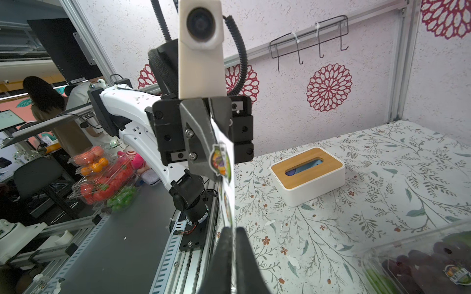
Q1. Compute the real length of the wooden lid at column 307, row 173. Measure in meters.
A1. About 0.170 meters

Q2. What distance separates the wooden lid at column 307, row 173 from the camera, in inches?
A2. About 18.1 inches

